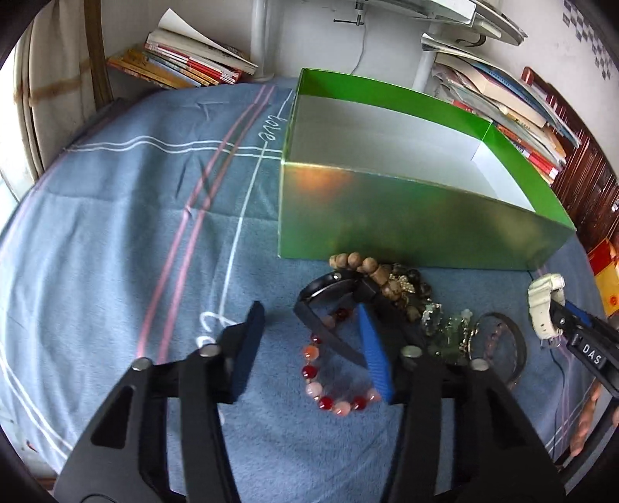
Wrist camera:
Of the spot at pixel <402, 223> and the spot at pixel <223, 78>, the spot at pixel <402, 223> is higher.
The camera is 13 cm above the table.
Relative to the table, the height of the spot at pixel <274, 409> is 0 cm.
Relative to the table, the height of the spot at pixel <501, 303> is 0 cm.
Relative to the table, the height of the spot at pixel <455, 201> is 7 cm.
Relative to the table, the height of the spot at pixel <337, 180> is 7 cm.
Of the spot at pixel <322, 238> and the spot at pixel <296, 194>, the spot at pixel <296, 194> is higher.
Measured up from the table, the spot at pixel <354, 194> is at 6 cm.
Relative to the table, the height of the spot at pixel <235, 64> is 5 cm.
